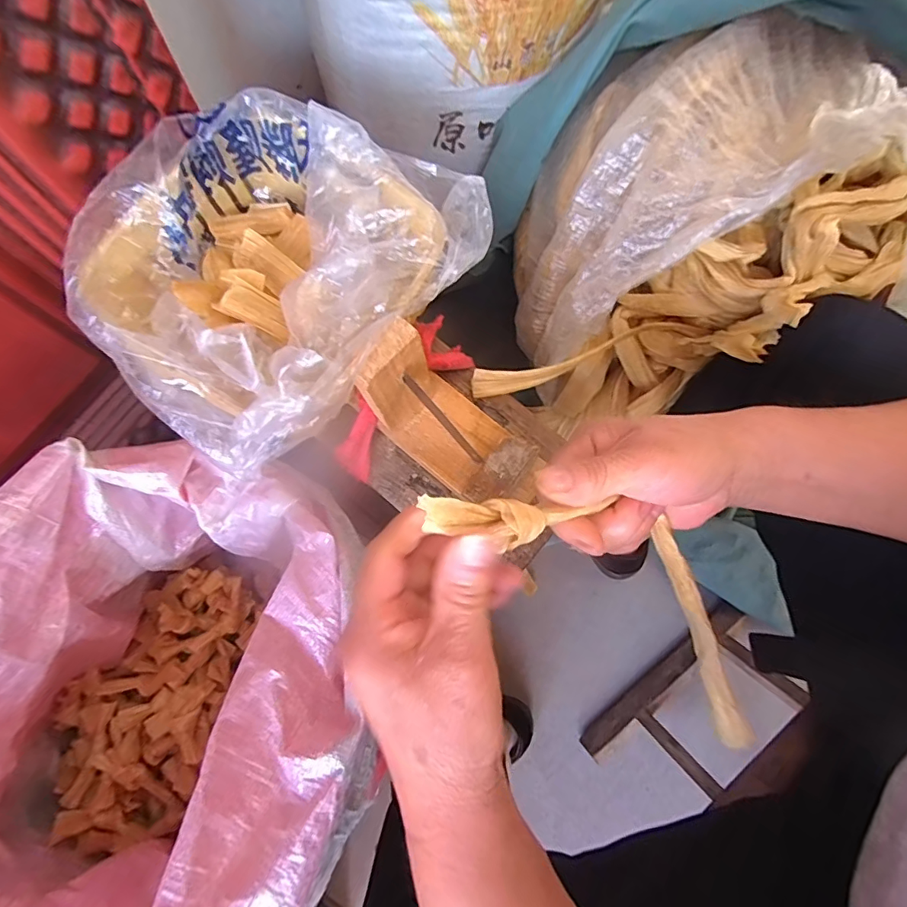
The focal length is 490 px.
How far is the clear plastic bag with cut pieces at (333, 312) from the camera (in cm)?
31.5
